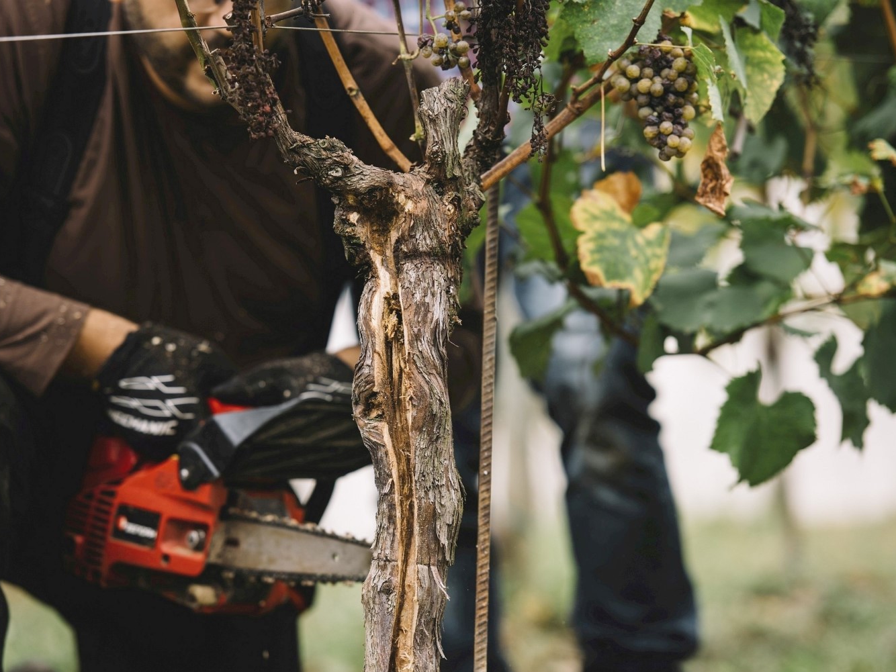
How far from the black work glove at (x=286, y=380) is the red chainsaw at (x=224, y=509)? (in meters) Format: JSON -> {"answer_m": 0.15}
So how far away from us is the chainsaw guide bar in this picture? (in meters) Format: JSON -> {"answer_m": 1.56}
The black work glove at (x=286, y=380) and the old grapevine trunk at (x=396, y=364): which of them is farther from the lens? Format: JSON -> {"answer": "black work glove"}
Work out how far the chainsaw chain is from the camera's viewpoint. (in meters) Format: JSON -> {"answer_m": 1.56}
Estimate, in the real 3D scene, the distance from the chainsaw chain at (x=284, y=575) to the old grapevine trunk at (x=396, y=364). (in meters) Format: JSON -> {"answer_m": 0.48}
